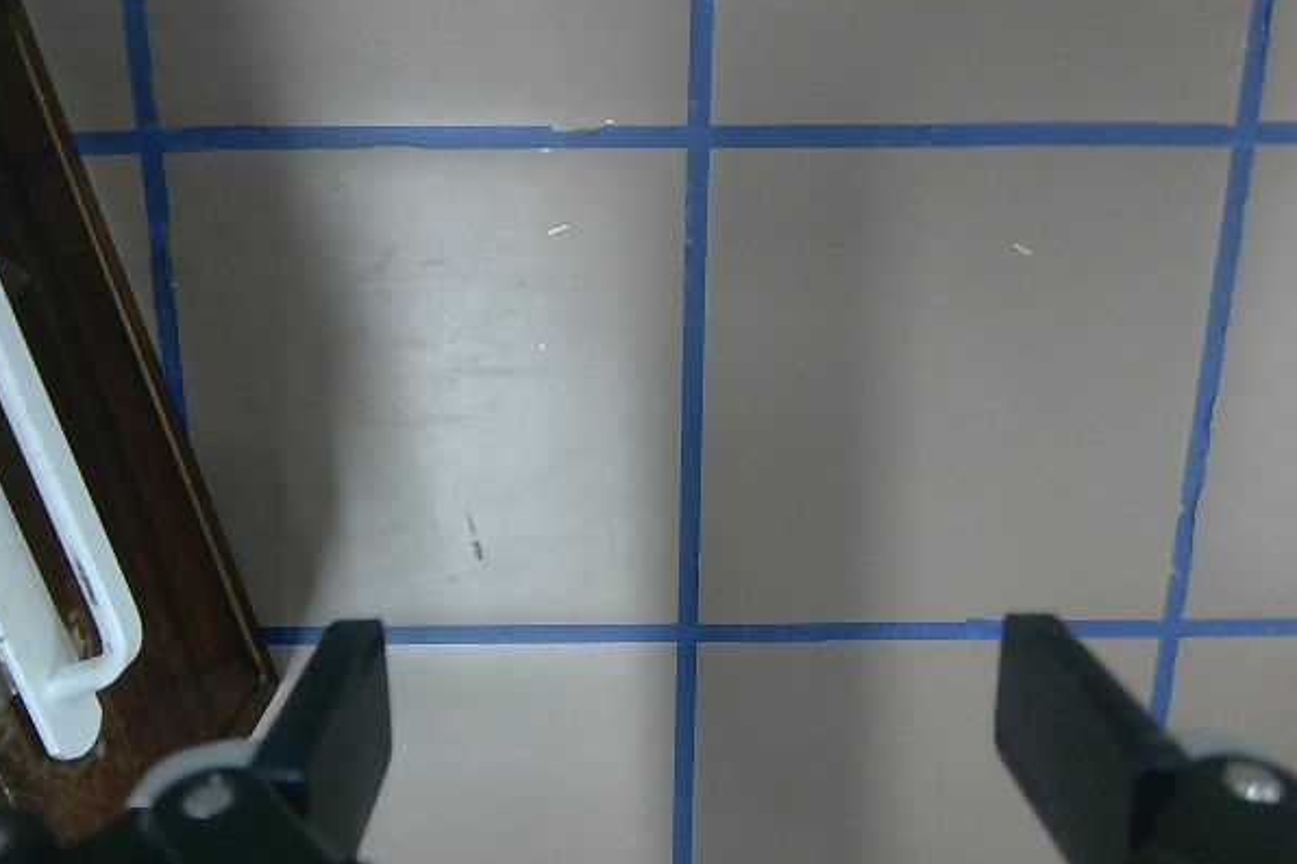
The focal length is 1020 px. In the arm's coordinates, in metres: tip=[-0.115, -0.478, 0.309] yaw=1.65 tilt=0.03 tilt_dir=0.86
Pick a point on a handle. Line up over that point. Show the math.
Handle: pixel (57, 684)
Going straight down, the gripper lands at: (644, 326)
Gap right in the picture ≈ -0.190 m
Gap up in the picture ≈ -0.084 m
Picture right, in the arm's axes = (cos(yaw), sin(yaw)) = (cos(1.65), sin(1.65)) = (-0.079, 0.997)
Picture up, in the arm's axes = (-sin(yaw), cos(yaw)) = (-0.997, -0.079)
Move = gap right × picture right + gap up × picture up = -0.190 × (-0.079, 0.997) + (-0.084) × (-0.997, -0.079) = (0.099, -0.183) m
Goal = tip + move = (-0.115, -0.478) + (0.099, -0.183) = (-0.016, -0.661) m
Length of the move = √(0.099² + (-0.183)²) = 0.208 m
Lined up before the move (within 0.02 m)? 0.208 ≥ 0.02, so no
